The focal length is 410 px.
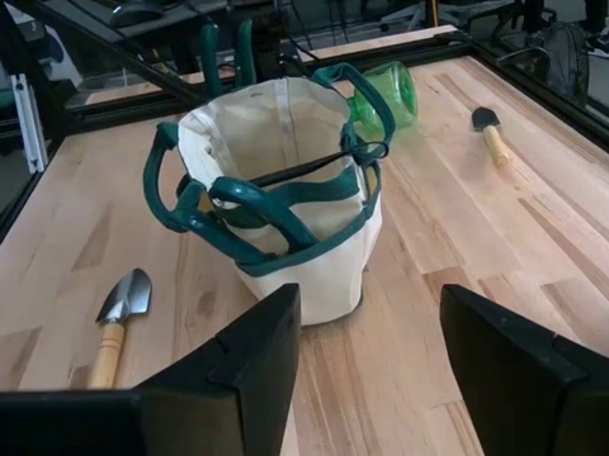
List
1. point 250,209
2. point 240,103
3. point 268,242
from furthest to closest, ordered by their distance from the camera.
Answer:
point 240,103 > point 268,242 > point 250,209

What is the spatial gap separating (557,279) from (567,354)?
33.4 cm

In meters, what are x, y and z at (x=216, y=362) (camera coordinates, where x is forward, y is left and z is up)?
(0.065, 0.014, -0.021)

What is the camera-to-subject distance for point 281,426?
0.276 ft

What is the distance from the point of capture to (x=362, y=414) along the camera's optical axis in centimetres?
29.0

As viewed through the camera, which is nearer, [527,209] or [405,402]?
[405,402]

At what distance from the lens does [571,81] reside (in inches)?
65.71

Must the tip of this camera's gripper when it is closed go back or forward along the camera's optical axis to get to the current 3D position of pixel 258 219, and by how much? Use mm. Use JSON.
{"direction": "forward", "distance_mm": 146}

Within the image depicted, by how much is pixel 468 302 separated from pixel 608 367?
0.103ft

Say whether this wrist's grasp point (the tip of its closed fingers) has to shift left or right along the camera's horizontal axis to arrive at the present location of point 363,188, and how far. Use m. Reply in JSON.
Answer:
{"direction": "right", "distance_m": 0.023}

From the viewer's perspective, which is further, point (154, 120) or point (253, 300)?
point (154, 120)

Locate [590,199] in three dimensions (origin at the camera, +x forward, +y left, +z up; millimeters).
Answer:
(406, -303, 30)

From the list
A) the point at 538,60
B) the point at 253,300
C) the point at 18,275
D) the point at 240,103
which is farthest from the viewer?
the point at 538,60

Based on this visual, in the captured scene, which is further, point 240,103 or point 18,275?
point 18,275

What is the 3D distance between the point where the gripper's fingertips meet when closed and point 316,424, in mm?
220

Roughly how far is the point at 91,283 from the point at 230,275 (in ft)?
0.490

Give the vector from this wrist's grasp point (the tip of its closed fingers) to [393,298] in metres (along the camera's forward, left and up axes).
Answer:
(0.252, -0.061, -0.044)

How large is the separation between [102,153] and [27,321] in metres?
0.320

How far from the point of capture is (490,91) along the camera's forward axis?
2.013 feet

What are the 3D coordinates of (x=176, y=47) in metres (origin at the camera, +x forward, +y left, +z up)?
(1.059, 0.321, 0.459)

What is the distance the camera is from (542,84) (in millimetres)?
583

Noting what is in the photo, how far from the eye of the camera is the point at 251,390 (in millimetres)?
64

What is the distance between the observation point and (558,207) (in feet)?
1.337

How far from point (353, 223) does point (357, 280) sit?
61mm

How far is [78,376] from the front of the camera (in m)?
0.357

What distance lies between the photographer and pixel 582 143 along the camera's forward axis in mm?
478

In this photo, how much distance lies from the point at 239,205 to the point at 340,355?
0.158 m
